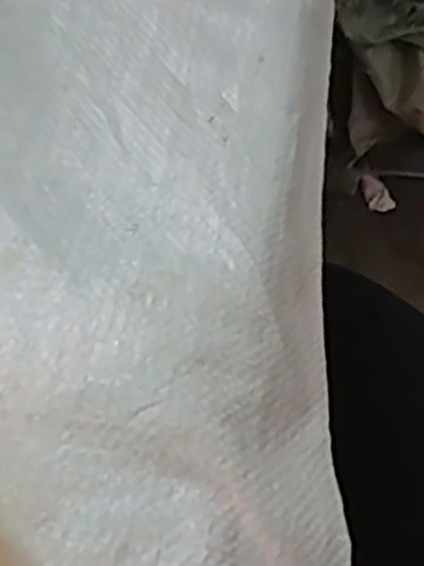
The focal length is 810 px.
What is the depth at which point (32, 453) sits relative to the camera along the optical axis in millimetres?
274

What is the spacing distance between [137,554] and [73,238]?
0.12 meters

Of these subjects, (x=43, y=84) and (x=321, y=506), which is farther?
(x=43, y=84)

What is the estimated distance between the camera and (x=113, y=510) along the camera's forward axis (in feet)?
0.88

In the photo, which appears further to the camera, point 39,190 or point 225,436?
point 39,190

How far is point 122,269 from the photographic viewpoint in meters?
0.30

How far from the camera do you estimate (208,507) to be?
266 mm

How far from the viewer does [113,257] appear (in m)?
0.30

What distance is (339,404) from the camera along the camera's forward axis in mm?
548

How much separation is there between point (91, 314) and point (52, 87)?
0.12m

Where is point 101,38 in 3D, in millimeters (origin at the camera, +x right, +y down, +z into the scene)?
(-51, -112, 367)

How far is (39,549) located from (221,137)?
0.568ft

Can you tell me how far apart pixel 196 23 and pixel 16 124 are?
0.319 ft

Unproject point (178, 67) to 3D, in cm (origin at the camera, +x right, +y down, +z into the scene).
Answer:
(-1.5, -9.6, 35.7)

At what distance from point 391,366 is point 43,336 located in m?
0.29

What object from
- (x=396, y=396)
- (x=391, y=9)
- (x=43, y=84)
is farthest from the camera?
(x=391, y=9)

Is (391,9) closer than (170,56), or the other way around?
(170,56)

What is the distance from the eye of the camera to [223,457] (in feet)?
0.89

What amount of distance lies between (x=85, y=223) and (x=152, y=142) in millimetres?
47

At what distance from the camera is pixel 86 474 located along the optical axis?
0.27m

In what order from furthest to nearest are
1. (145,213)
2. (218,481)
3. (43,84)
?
1. (43,84)
2. (145,213)
3. (218,481)

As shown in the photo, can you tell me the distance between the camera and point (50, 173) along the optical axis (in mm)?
328

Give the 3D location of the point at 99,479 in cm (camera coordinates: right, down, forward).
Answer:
(-3.7, 6.5, 27.1)
